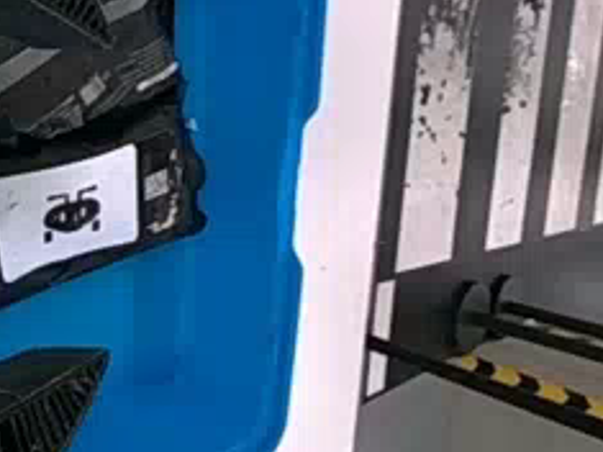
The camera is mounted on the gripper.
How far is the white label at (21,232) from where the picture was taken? 233 millimetres
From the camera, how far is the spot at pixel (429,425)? 2352 millimetres
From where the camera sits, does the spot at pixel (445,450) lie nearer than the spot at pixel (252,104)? No
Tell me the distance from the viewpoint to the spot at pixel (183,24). 320 millimetres
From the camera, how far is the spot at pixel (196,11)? 322 millimetres
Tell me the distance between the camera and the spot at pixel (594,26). 3065 millimetres
